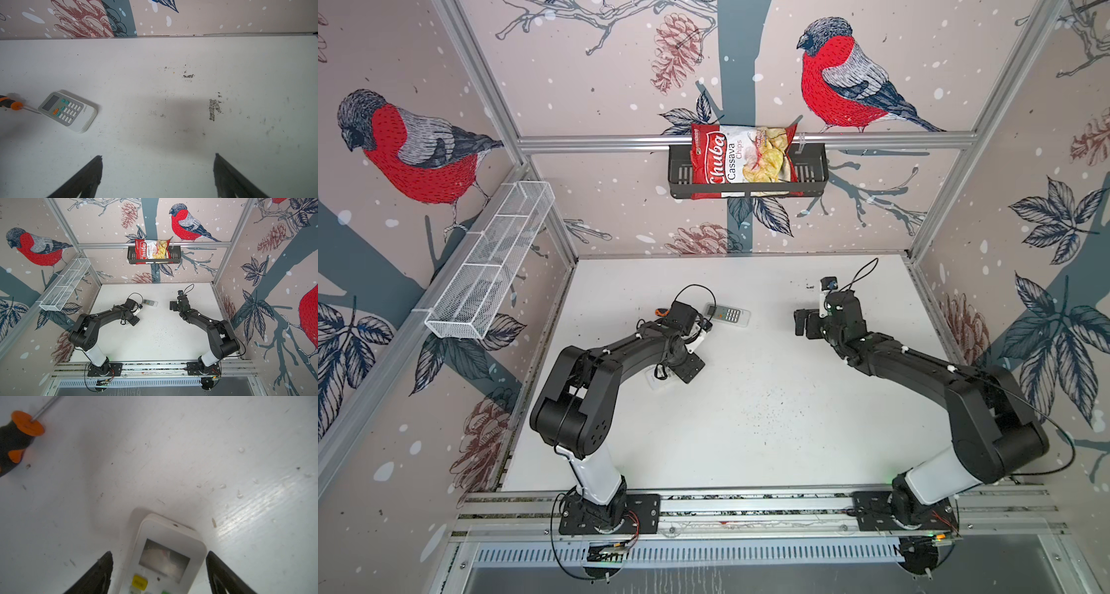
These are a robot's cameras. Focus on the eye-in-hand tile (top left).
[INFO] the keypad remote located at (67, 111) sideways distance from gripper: left by 194 mm
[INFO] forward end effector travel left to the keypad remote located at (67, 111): 142 mm
